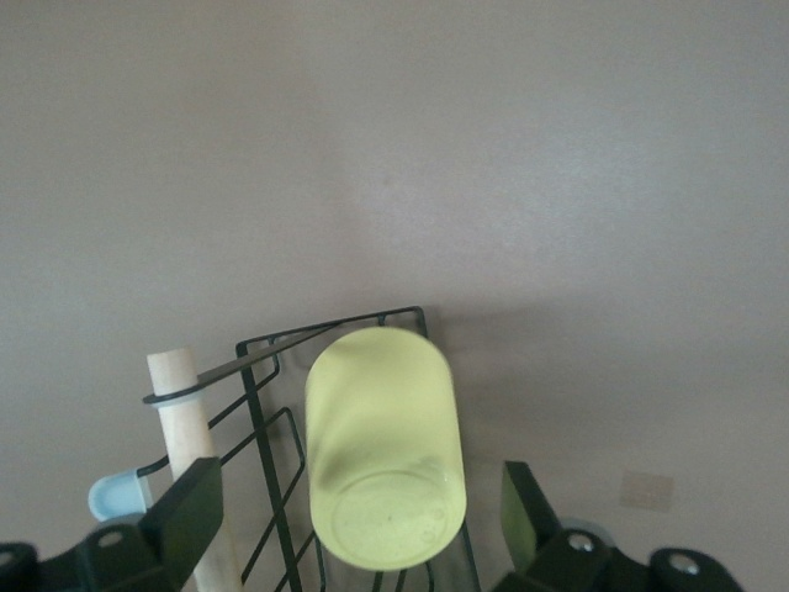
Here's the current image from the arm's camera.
Measured along its longest side, the yellow cup at <385, 459> is about 3.8 inches.
To fit around the yellow cup at <385, 459>, the fingers should spread 2.3 inches.
